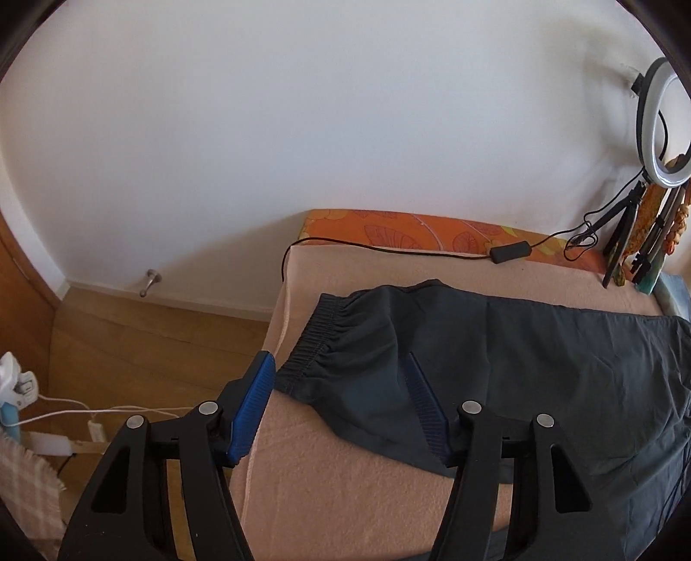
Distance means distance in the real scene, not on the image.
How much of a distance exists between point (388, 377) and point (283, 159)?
12.52 inches

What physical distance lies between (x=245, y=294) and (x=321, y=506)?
0.528 metres

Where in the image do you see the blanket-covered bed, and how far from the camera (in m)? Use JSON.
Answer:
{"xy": [346, 496], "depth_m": 0.166}

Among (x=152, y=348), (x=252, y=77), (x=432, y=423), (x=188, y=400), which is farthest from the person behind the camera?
(x=152, y=348)

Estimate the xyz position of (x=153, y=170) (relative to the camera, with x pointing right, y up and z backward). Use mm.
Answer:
(-342, 210, -361)

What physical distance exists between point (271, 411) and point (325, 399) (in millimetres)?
56

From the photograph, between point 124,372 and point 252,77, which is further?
point 124,372

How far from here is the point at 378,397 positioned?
20.6cm

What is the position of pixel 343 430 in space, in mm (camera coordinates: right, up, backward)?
(2, -121, -198)

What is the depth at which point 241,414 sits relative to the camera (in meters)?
0.072

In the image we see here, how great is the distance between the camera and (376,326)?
249 mm

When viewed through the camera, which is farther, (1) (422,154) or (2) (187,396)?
(2) (187,396)

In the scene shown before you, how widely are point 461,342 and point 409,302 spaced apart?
0.068 m

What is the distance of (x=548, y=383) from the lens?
0.203 m

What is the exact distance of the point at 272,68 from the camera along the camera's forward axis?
0.790ft

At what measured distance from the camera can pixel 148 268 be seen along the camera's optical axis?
1.917 ft

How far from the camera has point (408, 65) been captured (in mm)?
225

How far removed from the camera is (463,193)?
0.352m
